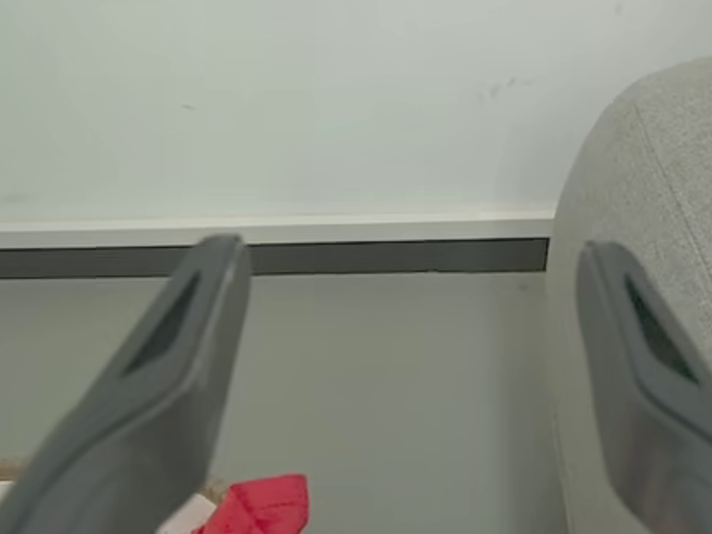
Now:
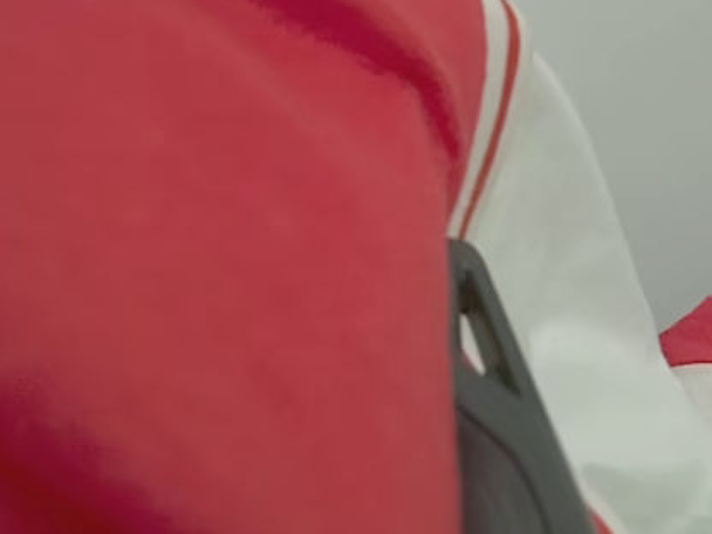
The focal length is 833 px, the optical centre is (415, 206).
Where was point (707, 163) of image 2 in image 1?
out of view
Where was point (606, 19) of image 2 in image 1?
out of view
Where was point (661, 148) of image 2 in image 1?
out of view
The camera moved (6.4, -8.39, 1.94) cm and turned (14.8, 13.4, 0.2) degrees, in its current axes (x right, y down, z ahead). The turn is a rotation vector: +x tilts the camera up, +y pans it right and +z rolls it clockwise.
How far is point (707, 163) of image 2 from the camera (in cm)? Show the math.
In image 1: out of view, so can't triangulate
Estimated depth ≈ 74.7 cm
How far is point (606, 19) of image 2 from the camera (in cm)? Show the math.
In image 1: out of view, so can't triangulate
Estimated depth ≈ 69.0 cm
